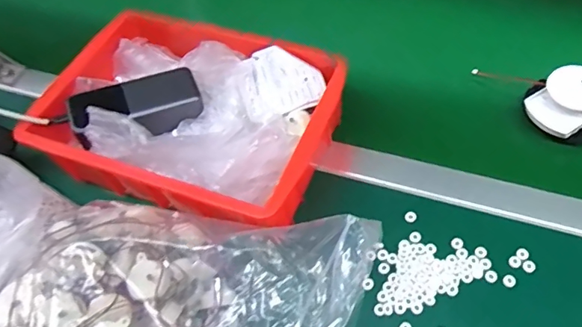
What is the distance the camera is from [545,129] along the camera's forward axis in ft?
1.664

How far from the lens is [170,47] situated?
631 mm

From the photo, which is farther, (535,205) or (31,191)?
(535,205)

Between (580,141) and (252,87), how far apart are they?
36.4 cm

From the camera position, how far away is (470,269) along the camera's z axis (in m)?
0.447

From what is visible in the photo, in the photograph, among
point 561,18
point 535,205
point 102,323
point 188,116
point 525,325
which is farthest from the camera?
point 561,18

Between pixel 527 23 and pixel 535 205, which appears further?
pixel 527 23

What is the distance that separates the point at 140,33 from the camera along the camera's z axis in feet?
1.974

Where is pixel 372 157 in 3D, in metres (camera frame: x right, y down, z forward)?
(0.094, -0.007, 0.544)

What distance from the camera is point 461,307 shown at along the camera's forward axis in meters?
0.431

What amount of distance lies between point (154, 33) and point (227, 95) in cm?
14.7

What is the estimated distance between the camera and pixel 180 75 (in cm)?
54.0

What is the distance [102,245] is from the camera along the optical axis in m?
0.408

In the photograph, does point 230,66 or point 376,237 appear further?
point 230,66

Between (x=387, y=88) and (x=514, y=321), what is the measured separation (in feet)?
1.027

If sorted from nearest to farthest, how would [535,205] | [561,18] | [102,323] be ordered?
1. [102,323]
2. [535,205]
3. [561,18]

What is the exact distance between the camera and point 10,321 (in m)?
0.382

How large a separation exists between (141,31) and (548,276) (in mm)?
524

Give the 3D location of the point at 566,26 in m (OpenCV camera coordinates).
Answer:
(0.440, -0.219, 0.726)

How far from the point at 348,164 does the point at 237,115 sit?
0.444 ft

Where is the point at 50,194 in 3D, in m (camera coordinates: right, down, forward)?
(-0.242, 0.031, 0.519)

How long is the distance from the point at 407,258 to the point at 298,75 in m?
0.222

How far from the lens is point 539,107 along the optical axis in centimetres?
51.1
